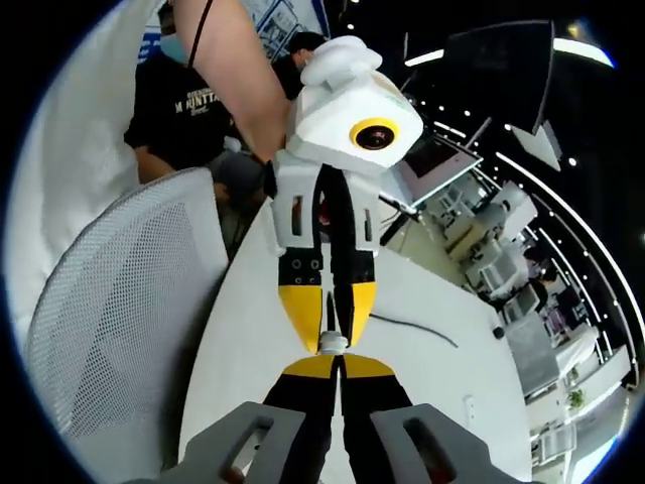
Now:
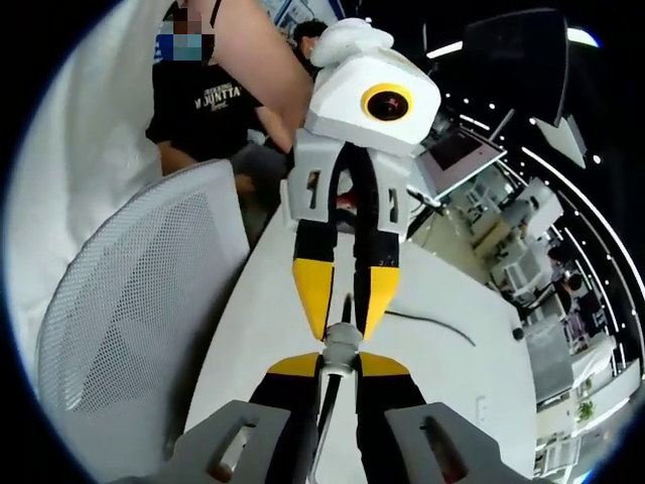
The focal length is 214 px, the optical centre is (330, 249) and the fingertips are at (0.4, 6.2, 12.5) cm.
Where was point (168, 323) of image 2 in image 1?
[152, 338]
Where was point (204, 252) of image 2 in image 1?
[184, 263]
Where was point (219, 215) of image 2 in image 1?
[198, 225]
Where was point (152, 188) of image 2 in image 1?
[131, 196]
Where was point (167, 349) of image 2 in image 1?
[153, 365]
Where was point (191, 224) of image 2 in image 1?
[171, 235]
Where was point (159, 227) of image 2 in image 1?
[139, 239]
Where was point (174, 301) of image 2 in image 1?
[157, 316]
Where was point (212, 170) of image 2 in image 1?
[191, 180]
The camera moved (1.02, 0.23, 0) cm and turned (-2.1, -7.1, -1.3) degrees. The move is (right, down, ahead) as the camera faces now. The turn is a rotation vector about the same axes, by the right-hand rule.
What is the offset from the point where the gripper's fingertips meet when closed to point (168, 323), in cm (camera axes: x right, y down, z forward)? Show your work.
Same point in image 1: (152, 338)
Lens distortion: too large to triangulate
Estimated depth ~ 18.9 cm
Right of the camera ~ -19.3 cm
Down from the camera ~ 8.8 cm
Offset = (right, down, depth) - fingertips = (-19.3, 8.8, 18.9) - (0.4, 6.2, 12.5) = (-19.7, 2.6, 6.4) cm
Would the fingertips close on that exact spot? no
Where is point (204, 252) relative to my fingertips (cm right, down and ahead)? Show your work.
Same point in image 1: (184, 263)
Lens distortion: too large to triangulate
Estimated depth ~ 25.0 cm
Right of the camera ~ -17.0 cm
Down from the camera ~ 0.4 cm
Offset = (right, down, depth) - fingertips = (-17.0, 0.4, 25.0) - (0.4, 6.2, 12.5) = (-17.4, -5.8, 12.5) cm
Would the fingertips close on that exact spot? no
